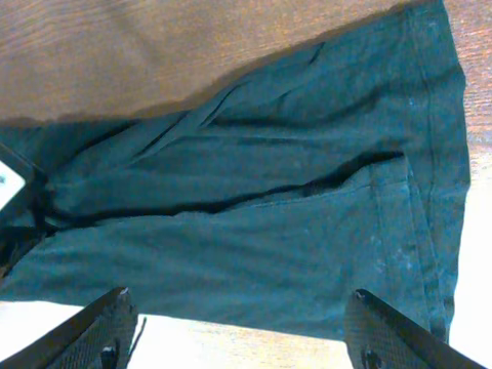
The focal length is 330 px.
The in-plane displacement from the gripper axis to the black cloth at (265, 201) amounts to 0.022 metres to the right and 0.059 metres down.
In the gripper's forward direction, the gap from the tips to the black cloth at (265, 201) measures 0.178 metres.
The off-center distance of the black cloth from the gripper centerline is 0.022 metres to the right.
